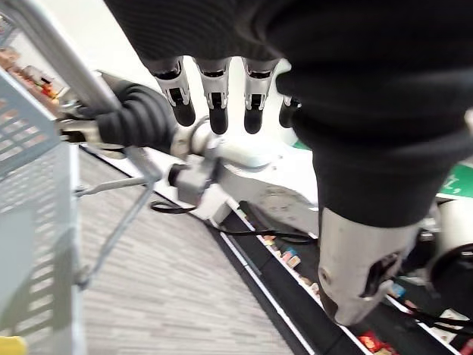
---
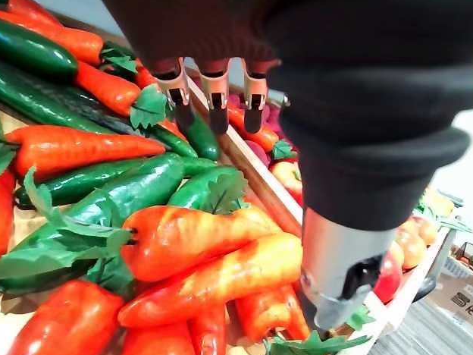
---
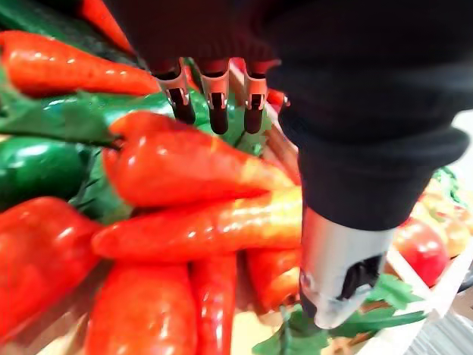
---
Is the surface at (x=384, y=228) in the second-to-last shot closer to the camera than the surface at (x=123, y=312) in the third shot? yep
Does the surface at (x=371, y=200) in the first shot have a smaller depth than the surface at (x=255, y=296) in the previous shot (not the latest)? yep
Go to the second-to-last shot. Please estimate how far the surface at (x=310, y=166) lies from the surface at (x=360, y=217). about 2.0 cm
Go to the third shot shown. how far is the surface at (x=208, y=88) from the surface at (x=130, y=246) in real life about 9.9 cm
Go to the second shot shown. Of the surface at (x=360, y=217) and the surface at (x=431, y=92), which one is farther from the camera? the surface at (x=360, y=217)
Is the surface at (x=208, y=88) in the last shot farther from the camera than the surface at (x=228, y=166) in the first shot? nope
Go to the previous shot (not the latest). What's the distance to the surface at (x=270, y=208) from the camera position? about 32.8 cm
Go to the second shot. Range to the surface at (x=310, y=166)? about 6.6 cm
